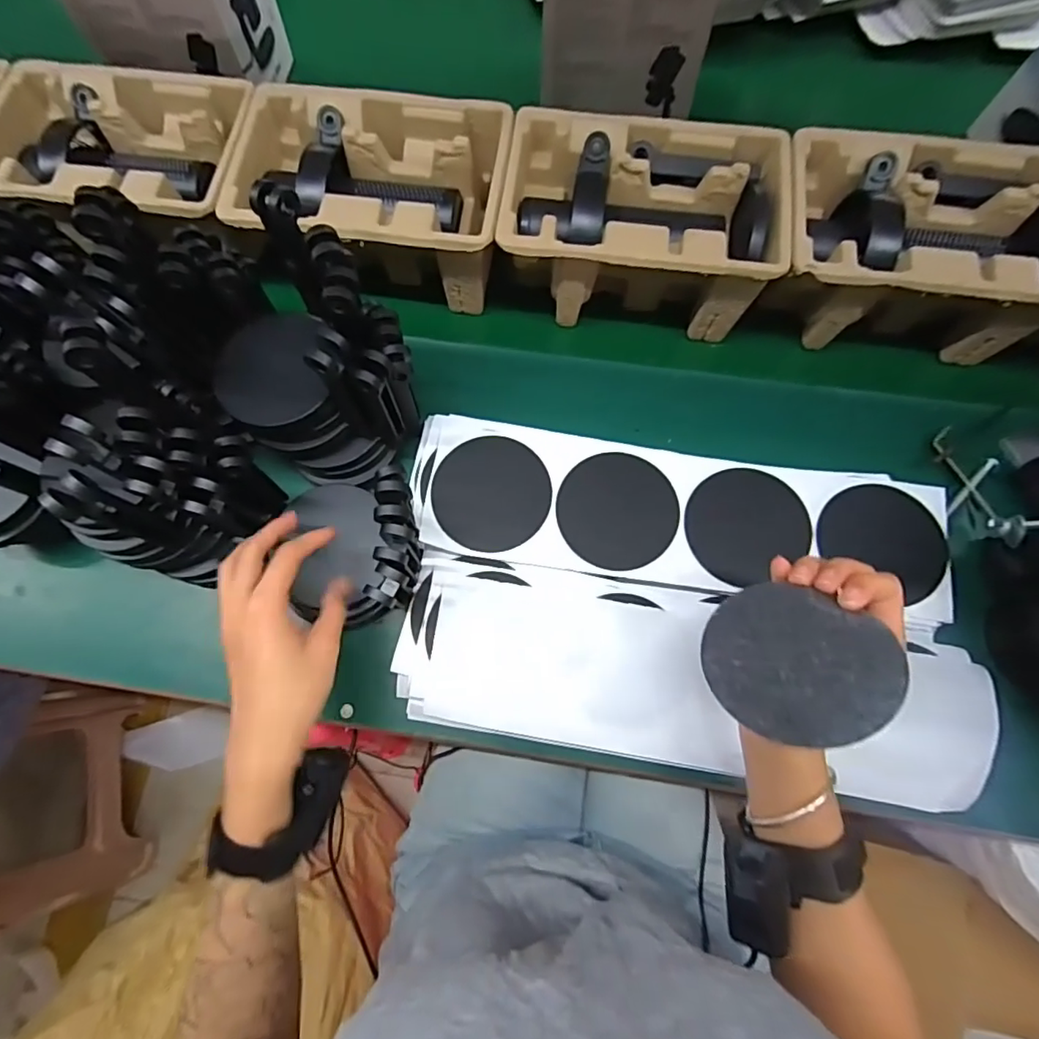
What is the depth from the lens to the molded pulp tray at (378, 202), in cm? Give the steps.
Edge pixels: (227, 169), (498, 212)
Real span across the view ≈ 24.8 cm
Apparent span = √((498 - 227)² + (212 - 169)²) = 274 px
Focal length ≈ 560 px
Distance from the camera = focal length · real span / apparent span = 560 · 24.8 / 274 = 50.7 cm
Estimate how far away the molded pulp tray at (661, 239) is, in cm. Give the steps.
Edge pixels: (495, 225), (790, 223)
Real span across the view ≈ 25.9 cm
Apparent span = √((790 - 495)² + (225 - 223)²) = 295 px
Distance from the camera = focal length · real span / apparent span = 560 · 25.9 / 295 = 49.2 cm
